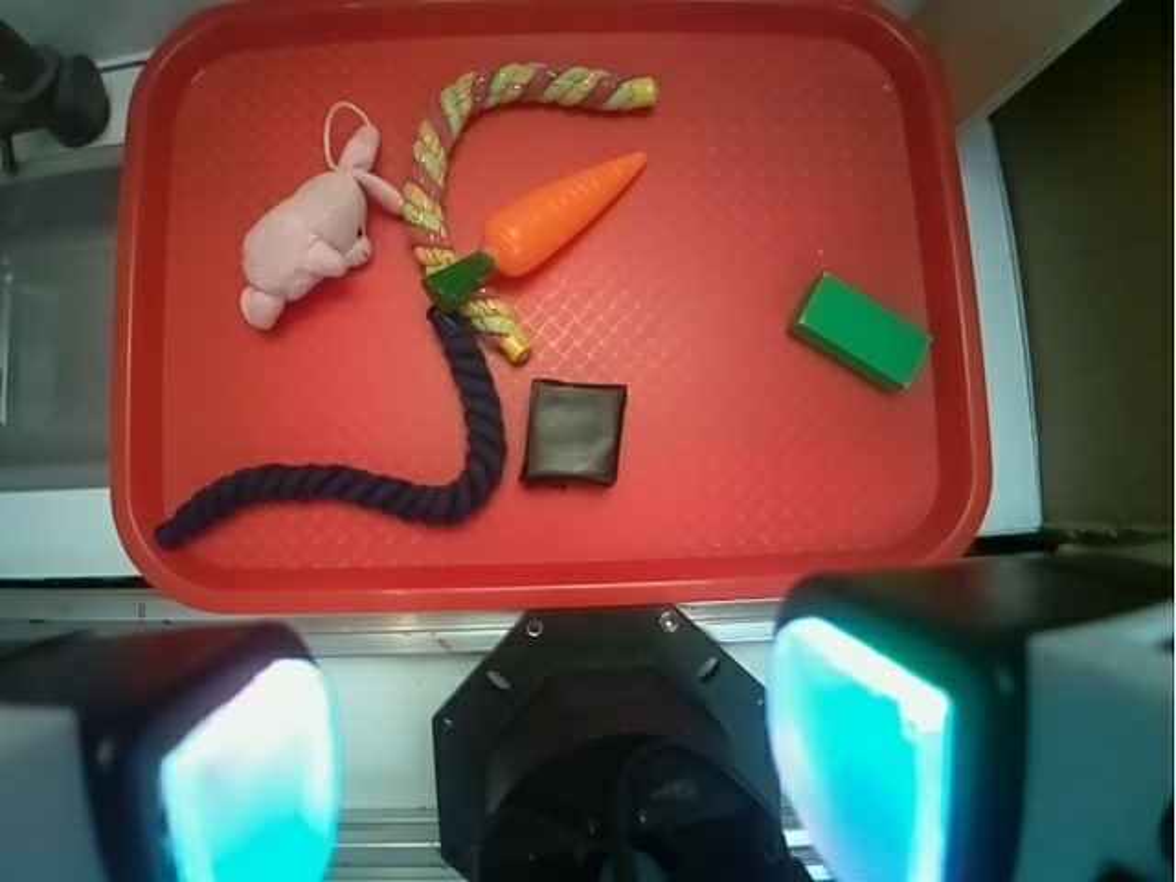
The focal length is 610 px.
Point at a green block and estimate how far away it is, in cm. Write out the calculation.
Pixel: (838, 322)
Opposite edges: (806, 301), (918, 367)
Size in pixels = √((918 - 806)² + (367 - 301)²) = 130 px
Actual size ≈ 6.7 cm
Depth = focal length × actual size / size in pixels = 610 × 6.7 / 130 = 31.4 cm
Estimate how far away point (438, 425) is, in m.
0.31
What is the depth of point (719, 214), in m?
0.31
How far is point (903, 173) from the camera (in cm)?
31.7
